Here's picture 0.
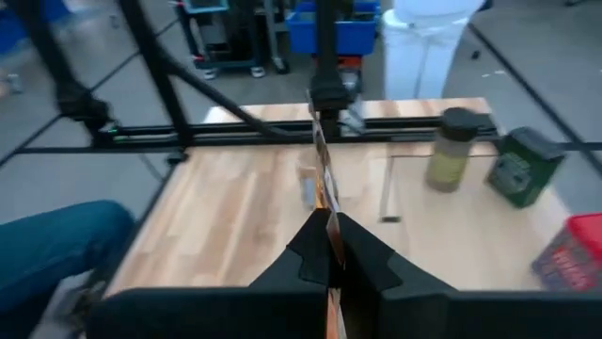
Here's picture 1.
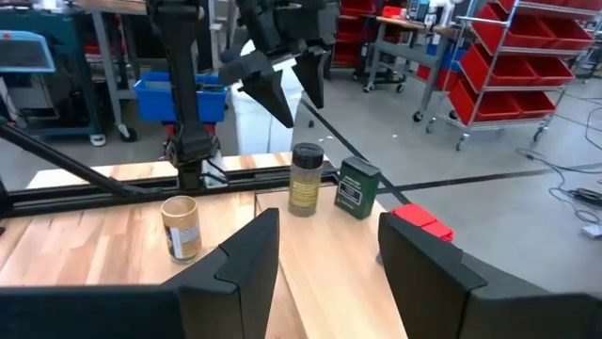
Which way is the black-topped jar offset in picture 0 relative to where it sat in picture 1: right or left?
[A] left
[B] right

[B]

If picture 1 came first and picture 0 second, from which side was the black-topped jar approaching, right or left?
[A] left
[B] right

[A]

